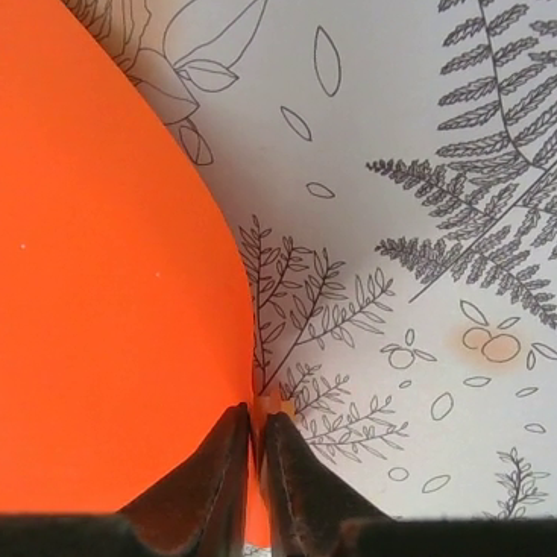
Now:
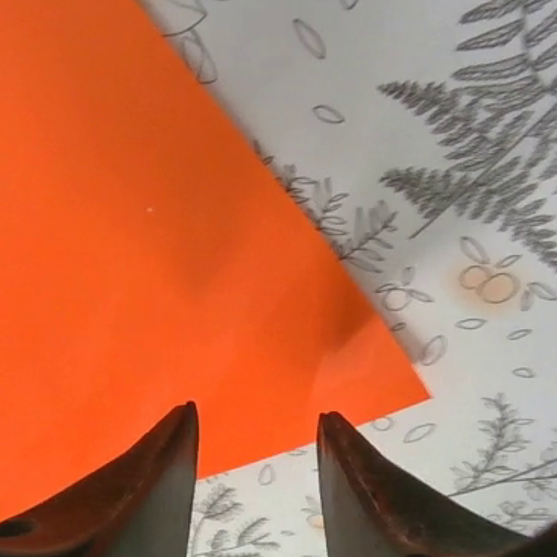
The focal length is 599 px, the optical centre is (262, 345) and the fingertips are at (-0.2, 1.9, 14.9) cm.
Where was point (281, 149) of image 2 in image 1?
[278, 222]
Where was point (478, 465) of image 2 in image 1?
[499, 515]
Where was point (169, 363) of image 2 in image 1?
[188, 416]
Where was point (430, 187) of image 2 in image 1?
[424, 255]
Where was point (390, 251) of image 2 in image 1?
[391, 313]
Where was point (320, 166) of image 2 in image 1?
[317, 237]
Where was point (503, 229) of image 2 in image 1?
[500, 293]
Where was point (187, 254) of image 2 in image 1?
[197, 317]
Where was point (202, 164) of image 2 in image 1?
[206, 237]
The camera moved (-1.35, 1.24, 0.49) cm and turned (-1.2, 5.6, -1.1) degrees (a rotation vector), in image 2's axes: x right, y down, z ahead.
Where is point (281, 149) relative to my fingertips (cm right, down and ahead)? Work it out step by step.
Same point in image 1: (278, 222)
Lens distortion: small
Without the rotation = (278, 222) rotated by (1.2, -5.6, 1.1) degrees = (222, 208)
Parallax in x = 222 − 281 = -59 px
Pixels from centre = 222 − 262 = -40 px
Depth = (focal length × move right − pixels from centre × move ahead) ÷ parallax = (599 × (-1.35) − (-40) × 0.49) ÷ (-59) = (-808.65 − (-19.6)) ÷ (-59) = -789.05 ÷ (-59) = 13.4 cm
Right of the camera = (x − centre x) × depth ÷ focal length = (281 − 262) × 13.4 ÷ 599 = 0.4 cm
Down from the camera = (y − centre y) × depth ÷ focal length = (149 − 345) × 13.4 ÷ 599 = -4.4 cm
Offset = (right, down, depth) − fingertips = (0.4, -4.4, 13.4) − (-0.2, 1.9, 14.9) = (0.6, -6.3, -1.5) cm
Between the fingers? no
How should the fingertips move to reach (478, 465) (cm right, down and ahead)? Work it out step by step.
Same point in image 1: (499, 515)
Lens distortion: small
Without the rotation = (499, 515) rotated by (1.2, -5.6, 1.1) degrees = (429, 500)
Parallax in x = 429 − 478 = -49 px
Pixels from centre = 429 − 262 = 167 px
Depth = (focal length × move right − pixels from centre × move ahead) ÷ parallax = (599 × (-1.35) − 167 × 0.49) ÷ (-49) = (-808.65 − 81.83) ÷ (-49) = -890.48 ÷ (-49) = 18.2 cm
Right of the camera = (x − centre x) × depth ÷ focal length = (478 − 262) × 18.2 ÷ 599 = 6.6 cm
Down from the camera = (y − centre y) × depth ÷ focal length = (465 − 345) × 18.2 ÷ 599 = 3.6 cm
Offset = (right, down, depth) − fingertips = (6.6, 3.6, 18.2) − (-0.2, 1.9, 14.9) = (6.8, 1.7, 3.3) cm
Between the fingers? no
